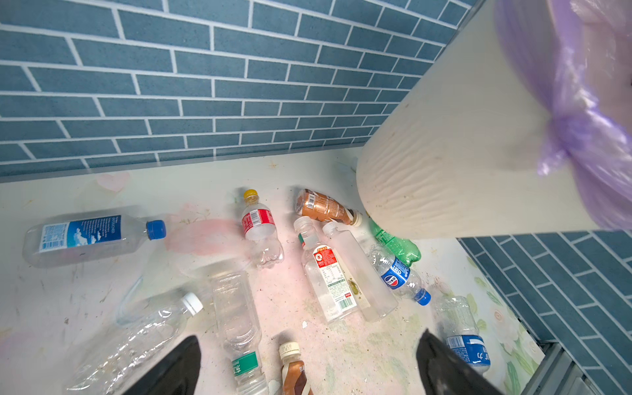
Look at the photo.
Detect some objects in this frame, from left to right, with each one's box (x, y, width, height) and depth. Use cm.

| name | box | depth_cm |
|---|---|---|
| clear plastic bottle | [23, 214, 143, 54] | 32.3 |
| clear plastic bottle | [64, 293, 139, 102] | 30.8 |
| clear plastic bottle | [213, 272, 56, 123] | 35.0 |
| clear plastic bottle | [242, 189, 42, 78] | 42.0 |
| brown plastic bottle | [279, 342, 35, 53] | 32.5 |
| clear plastic bottle | [294, 216, 63, 107] | 41.6 |
| brown plastic bottle | [295, 189, 67, 37] | 47.9 |
| clear plastic bottle | [323, 221, 75, 101] | 41.6 |
| clear plastic bottle | [369, 245, 62, 61] | 45.7 |
| green plastic bottle | [369, 217, 52, 50] | 50.3 |
| clear plastic bottle | [433, 296, 57, 78] | 45.8 |

